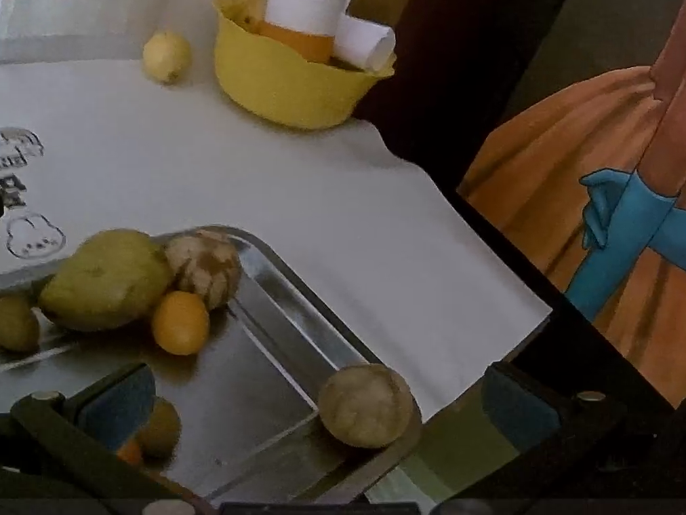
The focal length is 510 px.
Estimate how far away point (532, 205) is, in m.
0.718
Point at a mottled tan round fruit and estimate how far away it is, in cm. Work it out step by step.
Position in the image: (205, 269)
Edges: (194, 231), (217, 308)
Span in the image = √((217 − 194)² + (308 − 231)²) = 80 px
Physical span ≈ 4.8 cm
Depth = focal length × physical span ÷ span in the image = 510 × 4.8 ÷ 80 = 30.6 cm
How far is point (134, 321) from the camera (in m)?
0.282
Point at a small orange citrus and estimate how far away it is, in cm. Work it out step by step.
Position in the image: (181, 321)
Edges: (174, 355), (188, 292)
Span in the image = √((188 − 174)² + (355 − 292)²) = 65 px
Physical span ≈ 3.6 cm
Depth = focal length × physical span ÷ span in the image = 510 × 3.6 ÷ 65 = 28.2 cm
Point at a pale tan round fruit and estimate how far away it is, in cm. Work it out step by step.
Position in the image: (365, 415)
Edges: (327, 432), (405, 380)
Span in the image = √((405 − 327)² + (432 − 380)²) = 94 px
Physical span ≈ 5.0 cm
Depth = focal length × physical span ÷ span in the image = 510 × 5.0 ÷ 94 = 27.1 cm
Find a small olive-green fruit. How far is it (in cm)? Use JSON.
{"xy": [13, 320], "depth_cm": 22.4}
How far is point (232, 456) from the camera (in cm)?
24.1
